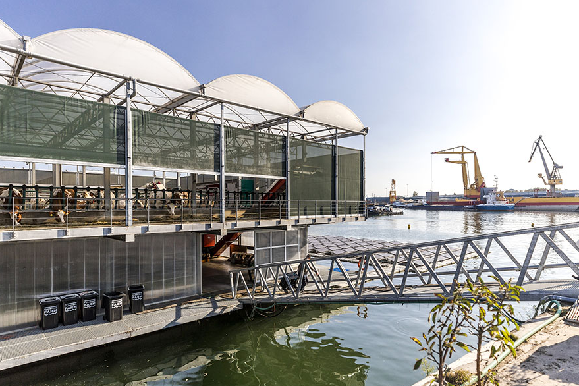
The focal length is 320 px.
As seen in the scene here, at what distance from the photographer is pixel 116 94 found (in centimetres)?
1512

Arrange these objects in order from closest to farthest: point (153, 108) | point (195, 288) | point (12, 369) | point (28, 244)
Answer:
point (12, 369) < point (28, 244) < point (195, 288) < point (153, 108)

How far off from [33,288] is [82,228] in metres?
2.71

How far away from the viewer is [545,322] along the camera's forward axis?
6.75 metres

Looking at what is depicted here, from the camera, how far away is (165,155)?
42.3ft

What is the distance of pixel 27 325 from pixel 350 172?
618 inches

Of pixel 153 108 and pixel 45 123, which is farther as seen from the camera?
pixel 153 108

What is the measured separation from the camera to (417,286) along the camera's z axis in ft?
32.4

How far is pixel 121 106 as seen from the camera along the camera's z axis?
12101 mm

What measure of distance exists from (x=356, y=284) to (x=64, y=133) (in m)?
10.9

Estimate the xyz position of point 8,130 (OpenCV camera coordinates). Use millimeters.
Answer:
(-8424, -1878, 9988)

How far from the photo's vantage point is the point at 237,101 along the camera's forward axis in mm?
14616

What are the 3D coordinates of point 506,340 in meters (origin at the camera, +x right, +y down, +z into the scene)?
(2.34, 1.59, 3.38)

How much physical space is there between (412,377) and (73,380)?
9152 mm

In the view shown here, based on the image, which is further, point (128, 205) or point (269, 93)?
point (269, 93)

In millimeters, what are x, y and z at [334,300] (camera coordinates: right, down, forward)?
(1528, 3672, 10882)

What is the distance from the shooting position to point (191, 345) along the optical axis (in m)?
10.8

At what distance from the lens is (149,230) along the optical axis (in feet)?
37.8

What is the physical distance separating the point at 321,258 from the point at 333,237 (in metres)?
24.7

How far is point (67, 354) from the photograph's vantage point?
9570 mm

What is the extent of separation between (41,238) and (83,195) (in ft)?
16.0

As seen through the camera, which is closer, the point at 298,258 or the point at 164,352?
the point at 164,352

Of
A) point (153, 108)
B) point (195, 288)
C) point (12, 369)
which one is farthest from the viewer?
point (153, 108)
